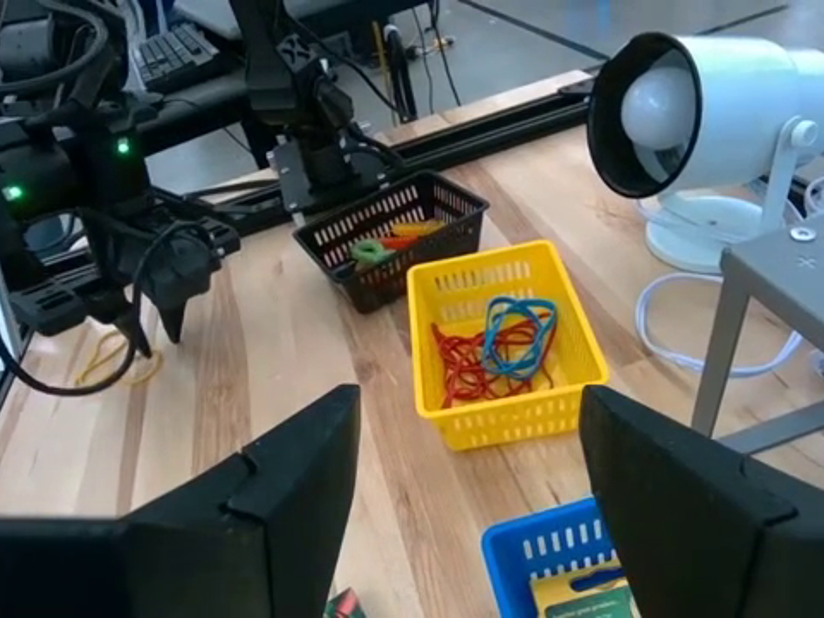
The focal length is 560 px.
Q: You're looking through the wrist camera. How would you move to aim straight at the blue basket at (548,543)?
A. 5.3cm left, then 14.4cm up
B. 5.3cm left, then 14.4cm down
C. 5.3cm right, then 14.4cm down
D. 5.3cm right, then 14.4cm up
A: C
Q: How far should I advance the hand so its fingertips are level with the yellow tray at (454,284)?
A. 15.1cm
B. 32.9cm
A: B
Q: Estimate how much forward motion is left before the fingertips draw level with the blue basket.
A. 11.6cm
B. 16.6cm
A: A
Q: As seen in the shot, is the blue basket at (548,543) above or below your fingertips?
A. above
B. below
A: B
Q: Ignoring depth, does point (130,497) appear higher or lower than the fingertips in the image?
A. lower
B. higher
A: A
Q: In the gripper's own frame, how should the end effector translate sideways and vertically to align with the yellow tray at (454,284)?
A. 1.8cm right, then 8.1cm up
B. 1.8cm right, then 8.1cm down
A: B
